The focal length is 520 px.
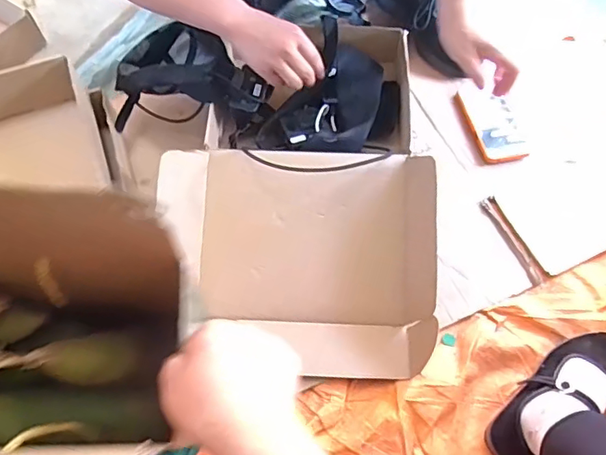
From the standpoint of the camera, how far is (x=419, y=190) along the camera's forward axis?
2.469 feet

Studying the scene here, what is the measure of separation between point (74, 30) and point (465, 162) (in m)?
0.879

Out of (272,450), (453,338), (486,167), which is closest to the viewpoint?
(272,450)

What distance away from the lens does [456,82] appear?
0.969 m

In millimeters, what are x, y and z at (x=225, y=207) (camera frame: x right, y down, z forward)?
(-118, -31, 789)

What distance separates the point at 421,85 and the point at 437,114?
7.1 centimetres

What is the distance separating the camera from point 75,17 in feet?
3.783

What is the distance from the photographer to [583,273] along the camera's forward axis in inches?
33.09

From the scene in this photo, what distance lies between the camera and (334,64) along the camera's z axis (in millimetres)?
922

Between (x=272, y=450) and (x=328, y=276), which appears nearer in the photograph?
(x=272, y=450)

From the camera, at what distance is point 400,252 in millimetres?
771

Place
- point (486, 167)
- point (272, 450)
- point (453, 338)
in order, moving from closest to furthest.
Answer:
point (272, 450)
point (453, 338)
point (486, 167)

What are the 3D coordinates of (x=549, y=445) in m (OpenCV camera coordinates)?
(0.258, 0.229, 0.543)

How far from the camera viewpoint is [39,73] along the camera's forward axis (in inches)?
31.97

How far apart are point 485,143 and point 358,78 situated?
0.246 meters

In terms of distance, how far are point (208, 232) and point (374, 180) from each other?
0.866 ft

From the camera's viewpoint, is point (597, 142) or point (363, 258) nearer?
point (363, 258)

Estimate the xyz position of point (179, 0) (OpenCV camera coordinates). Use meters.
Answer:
(-0.188, -0.344, 0.788)

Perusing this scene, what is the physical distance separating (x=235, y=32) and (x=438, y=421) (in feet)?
2.092

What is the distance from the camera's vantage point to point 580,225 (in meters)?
0.847

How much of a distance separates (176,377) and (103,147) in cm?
60.3

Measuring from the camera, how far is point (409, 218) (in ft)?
2.511
